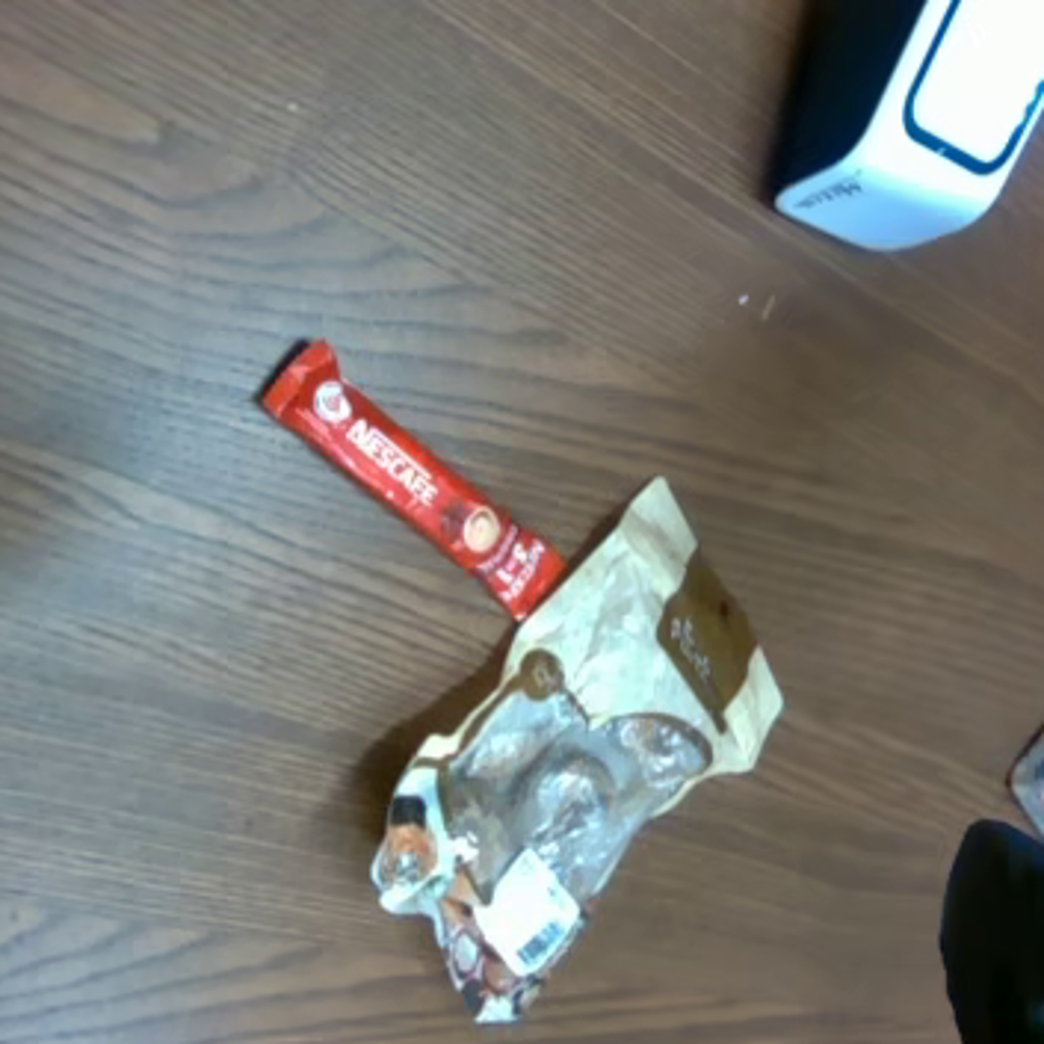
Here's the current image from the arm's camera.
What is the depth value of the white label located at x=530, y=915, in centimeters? 41.7 centimeters
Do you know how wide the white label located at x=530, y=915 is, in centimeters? 3.8 centimeters
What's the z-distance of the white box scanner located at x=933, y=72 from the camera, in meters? 0.396 meters
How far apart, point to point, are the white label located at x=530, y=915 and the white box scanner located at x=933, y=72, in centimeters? 39.5 centimeters
